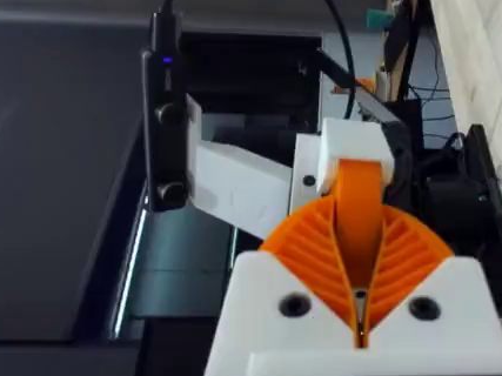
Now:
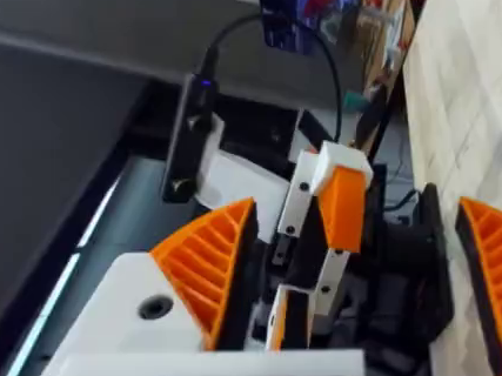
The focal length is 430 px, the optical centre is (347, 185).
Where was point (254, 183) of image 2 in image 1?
[252, 178]
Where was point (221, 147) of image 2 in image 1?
[205, 138]
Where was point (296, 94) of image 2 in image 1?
[314, 21]
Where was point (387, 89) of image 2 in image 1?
[412, 3]
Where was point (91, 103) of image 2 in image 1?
[115, 72]
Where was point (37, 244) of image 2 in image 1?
[98, 219]
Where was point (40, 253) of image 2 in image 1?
[103, 226]
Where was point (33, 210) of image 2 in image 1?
[87, 188]
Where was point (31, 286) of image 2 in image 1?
[102, 257]
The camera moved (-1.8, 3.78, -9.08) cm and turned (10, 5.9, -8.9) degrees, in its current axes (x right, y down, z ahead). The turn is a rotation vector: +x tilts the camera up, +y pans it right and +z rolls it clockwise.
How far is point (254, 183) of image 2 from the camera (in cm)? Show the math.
Match in image 1: (252, 178)
Lens distortion: small
With the camera's turn undone = (252, 178) rotated by (-10, -5.9, 8.9) degrees = (200, 235)
Shift in x = 200 - 254 = -54 px
Pixels from centre = 200 - 347 = -147 px
Depth = (focal length × move right - pixels from centre × move ahead) / shift = (430 × (-1.8) - (-147) × (-9.08)) / (-54) = (-774 - 1334.76) / (-54) = -2108.76 / (-54) = 39.1 cm
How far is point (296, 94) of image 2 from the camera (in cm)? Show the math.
Match in image 1: (314, 21)
Lens distortion: small
With the camera's turn undone = (314, 21) rotated by (-10, -5.9, 8.9) degrees = (291, 95)
Shift in x = 291 - 296 = -5 px, too small to triangulate
Depth by eye ≈ 331.5 cm
